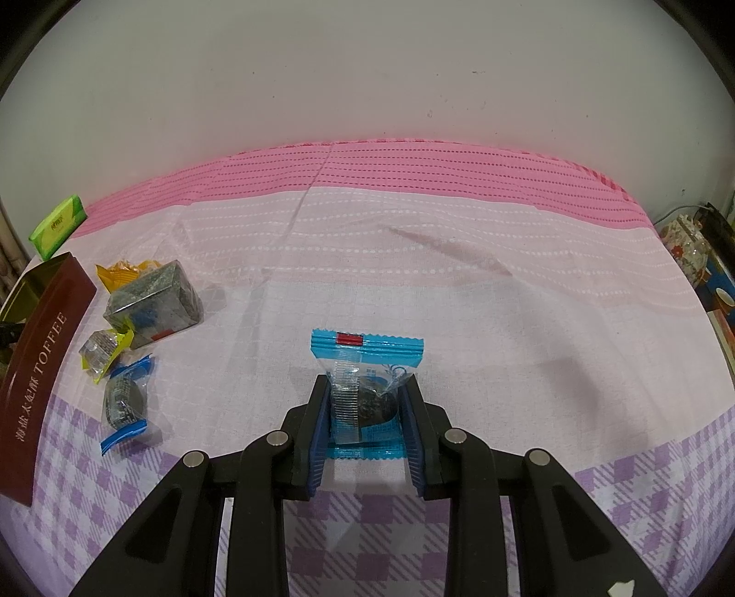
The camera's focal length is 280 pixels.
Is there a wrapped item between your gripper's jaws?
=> Yes, there is.
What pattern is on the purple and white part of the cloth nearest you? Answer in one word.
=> Checkered
camera to the tablecloth at x=506, y=285 distance pls
[meters]
=> 0.160 m
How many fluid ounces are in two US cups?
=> Two US cups equal 16 US fluid ounces.
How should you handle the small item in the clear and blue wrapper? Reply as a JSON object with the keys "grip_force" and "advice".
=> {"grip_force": "gentle", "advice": "Hold it by the middle and avoid crushing it or tearing the wrapper."}
What is the true 3D distance from the surface at x=334, y=395 to the surface at x=568, y=126? [meters]
=> 0.455 m
